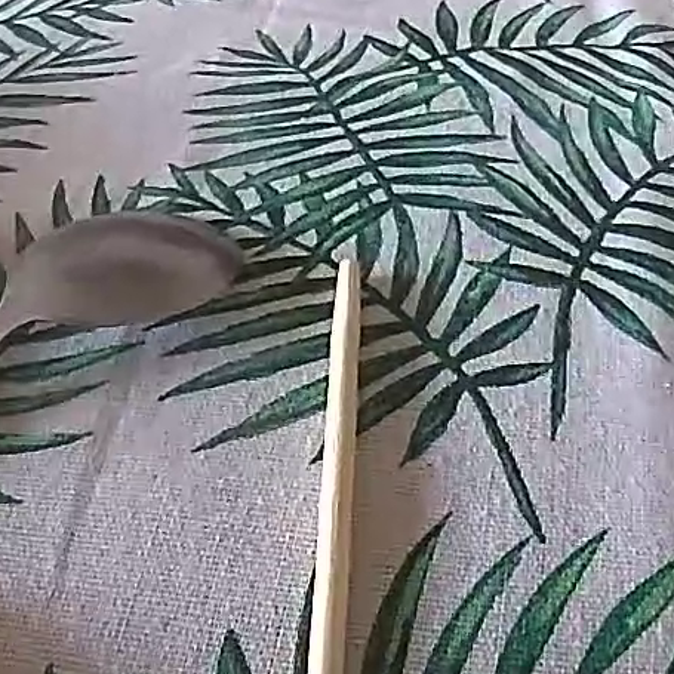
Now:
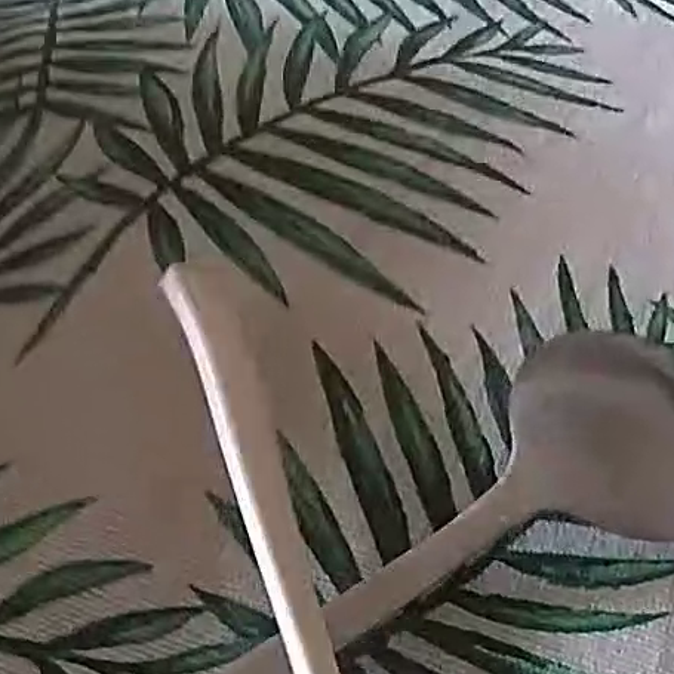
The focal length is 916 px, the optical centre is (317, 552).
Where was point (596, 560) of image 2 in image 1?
[53, 360]
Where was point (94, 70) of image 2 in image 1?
out of view
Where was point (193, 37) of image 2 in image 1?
out of view
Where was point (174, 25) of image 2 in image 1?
out of view
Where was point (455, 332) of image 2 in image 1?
out of view
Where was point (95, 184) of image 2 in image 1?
out of view
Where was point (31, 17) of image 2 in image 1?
out of view
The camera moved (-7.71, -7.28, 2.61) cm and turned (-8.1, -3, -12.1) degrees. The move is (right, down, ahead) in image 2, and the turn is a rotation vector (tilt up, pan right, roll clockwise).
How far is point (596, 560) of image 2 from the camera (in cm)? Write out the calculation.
In image 1: (53, 360)
Lens distortion: too large to triangulate
Depth ≈ 14.2 cm
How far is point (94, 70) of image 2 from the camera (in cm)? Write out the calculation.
In image 1: out of view, so can't triangulate
Depth ≈ 19.0 cm
